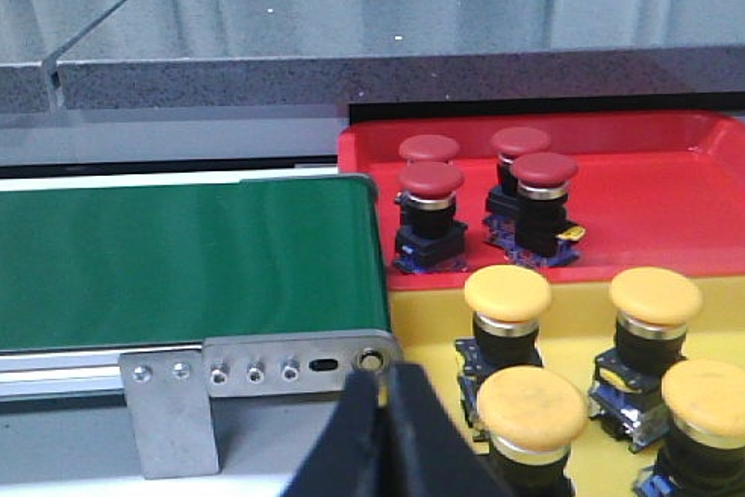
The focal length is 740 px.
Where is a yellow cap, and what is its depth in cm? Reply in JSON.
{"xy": [509, 293], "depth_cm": 31.6}
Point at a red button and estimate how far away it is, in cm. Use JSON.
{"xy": [429, 179], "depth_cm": 41.5}
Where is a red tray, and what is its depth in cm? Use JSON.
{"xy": [680, 190], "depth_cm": 56.8}
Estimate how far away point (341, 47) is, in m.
0.593
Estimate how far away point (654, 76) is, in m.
0.591
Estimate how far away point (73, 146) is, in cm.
61.2
